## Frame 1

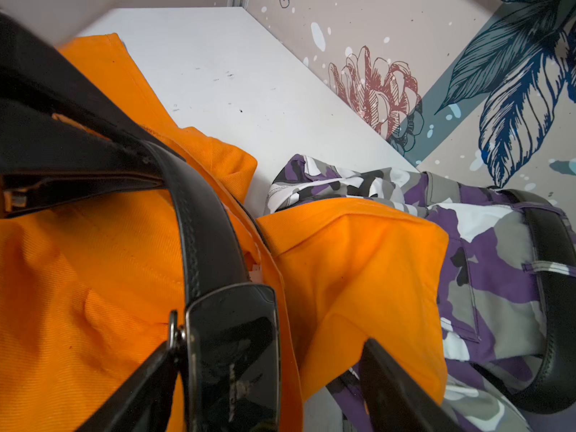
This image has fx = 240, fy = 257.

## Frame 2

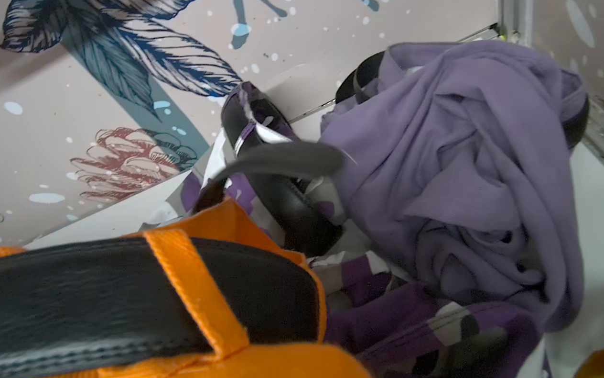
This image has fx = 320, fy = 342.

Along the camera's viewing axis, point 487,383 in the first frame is 26.2cm out.
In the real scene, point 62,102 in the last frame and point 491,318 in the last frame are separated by 70.3cm, point to point.
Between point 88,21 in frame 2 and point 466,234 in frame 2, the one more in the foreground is point 466,234 in frame 2.
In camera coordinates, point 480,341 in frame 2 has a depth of 21.0cm.
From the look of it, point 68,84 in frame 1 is 8.1cm from the camera.
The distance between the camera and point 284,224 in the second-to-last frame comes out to 26.3cm.
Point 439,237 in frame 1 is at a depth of 29.4cm.
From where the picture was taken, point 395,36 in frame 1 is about 50.0cm away.
